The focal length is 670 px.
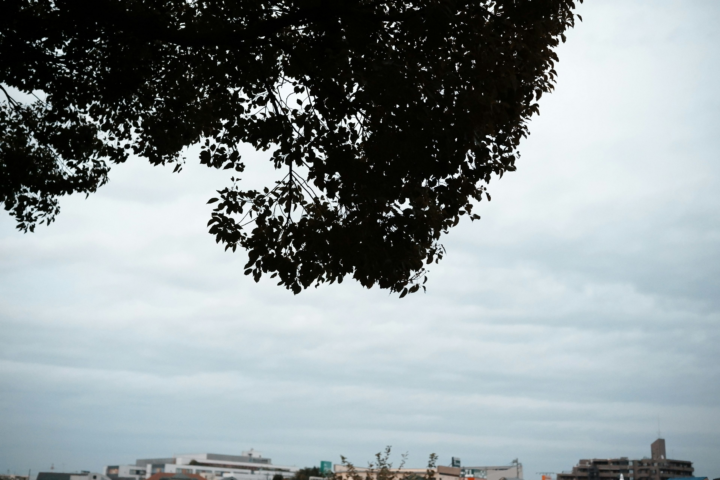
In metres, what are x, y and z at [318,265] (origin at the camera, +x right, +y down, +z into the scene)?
(-0.47, 0.29, 7.59)

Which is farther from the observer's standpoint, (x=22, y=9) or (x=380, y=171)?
(x=22, y=9)

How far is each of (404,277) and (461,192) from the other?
3.64ft

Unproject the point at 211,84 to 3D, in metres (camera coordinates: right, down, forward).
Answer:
(-1.97, -2.05, 8.92)

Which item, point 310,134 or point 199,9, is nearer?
point 310,134

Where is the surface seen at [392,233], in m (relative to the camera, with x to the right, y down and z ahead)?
(0.35, -0.07, 7.30)

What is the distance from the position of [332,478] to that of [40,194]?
6.59m

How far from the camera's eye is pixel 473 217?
300 inches

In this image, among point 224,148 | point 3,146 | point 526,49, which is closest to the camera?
point 526,49

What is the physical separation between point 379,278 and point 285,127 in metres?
2.37

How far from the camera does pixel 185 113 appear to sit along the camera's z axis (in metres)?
9.91

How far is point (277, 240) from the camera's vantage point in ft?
25.8

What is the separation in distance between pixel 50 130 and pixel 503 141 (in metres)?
7.26

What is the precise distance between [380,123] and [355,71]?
0.61 m

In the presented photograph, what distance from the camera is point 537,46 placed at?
710cm

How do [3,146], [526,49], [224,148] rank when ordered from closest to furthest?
[526,49] < [224,148] < [3,146]

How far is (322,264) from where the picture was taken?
7570 mm

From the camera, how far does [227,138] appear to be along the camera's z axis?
8844 mm

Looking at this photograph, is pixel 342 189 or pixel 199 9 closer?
pixel 342 189

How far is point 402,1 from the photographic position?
7.36 meters

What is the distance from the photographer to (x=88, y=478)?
78.1 m

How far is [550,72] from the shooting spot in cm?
736

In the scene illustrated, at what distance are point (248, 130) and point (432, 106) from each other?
2829 mm
